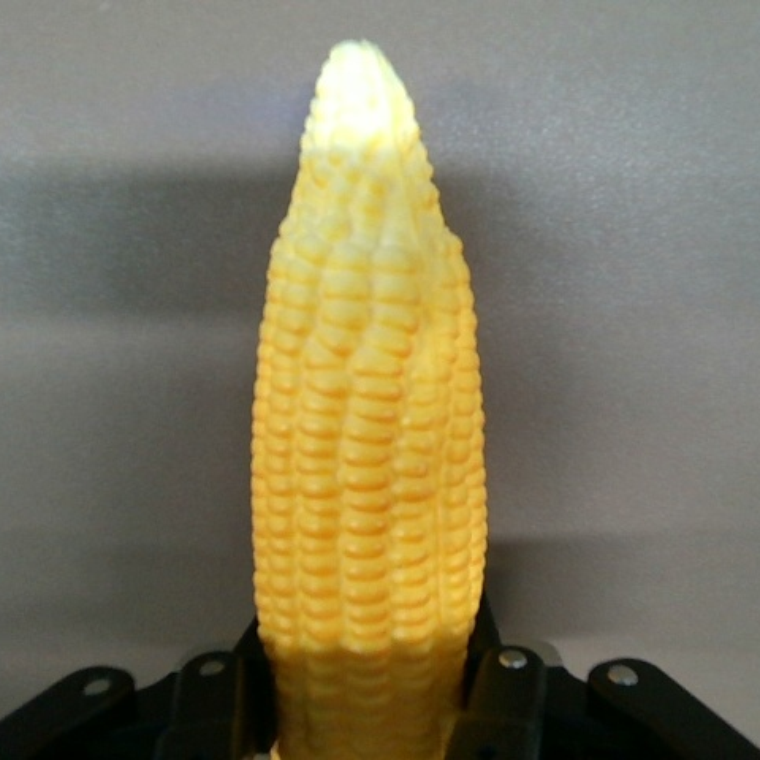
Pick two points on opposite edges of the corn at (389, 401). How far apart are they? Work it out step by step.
True size ~ 4.2 cm
Edge pixels: (255, 401), (480, 401)
Size in pixels = 480 - 255 = 225 px
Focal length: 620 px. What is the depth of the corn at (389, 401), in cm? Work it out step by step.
Depth = focal length * true size / size in pixels = 620 * 4.2 / 225 = 11.6 cm
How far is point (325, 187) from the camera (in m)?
0.11
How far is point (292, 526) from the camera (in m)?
0.11
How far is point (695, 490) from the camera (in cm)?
14.4
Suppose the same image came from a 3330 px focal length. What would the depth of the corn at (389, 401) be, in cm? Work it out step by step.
Depth = focal length * true size / size in pixels = 3330 * 4.2 / 225 = 62.2 cm
